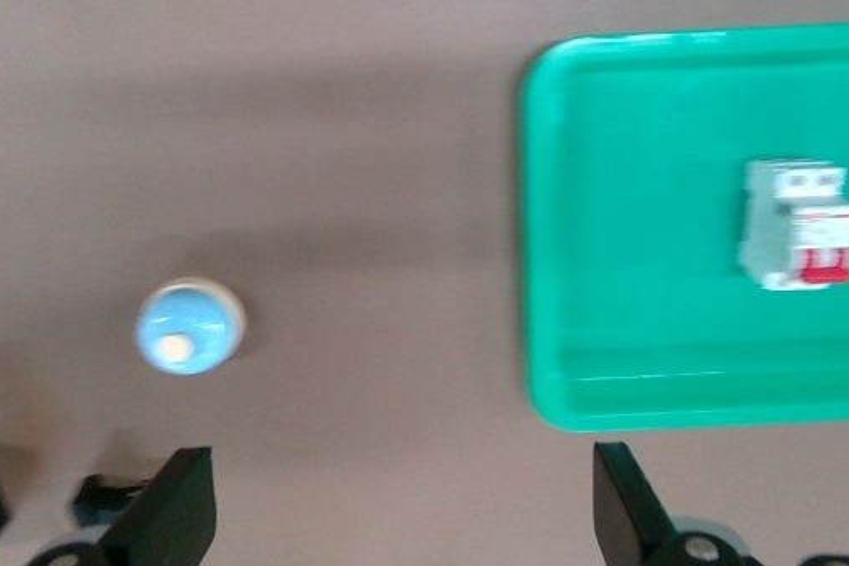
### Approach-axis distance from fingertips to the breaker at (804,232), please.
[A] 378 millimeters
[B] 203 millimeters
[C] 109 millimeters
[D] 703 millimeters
[B]

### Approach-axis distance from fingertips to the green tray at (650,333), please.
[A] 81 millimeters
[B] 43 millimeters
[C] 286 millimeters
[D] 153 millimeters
[C]

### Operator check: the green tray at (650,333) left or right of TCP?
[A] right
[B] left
[A]

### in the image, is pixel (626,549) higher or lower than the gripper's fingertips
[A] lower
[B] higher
[A]

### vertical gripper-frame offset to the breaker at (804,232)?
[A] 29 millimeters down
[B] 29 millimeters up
[B]

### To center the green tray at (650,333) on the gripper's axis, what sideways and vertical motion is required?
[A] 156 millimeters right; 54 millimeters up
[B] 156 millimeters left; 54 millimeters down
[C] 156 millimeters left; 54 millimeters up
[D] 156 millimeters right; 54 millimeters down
[D]

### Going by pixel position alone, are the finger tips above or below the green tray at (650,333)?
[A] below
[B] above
[A]

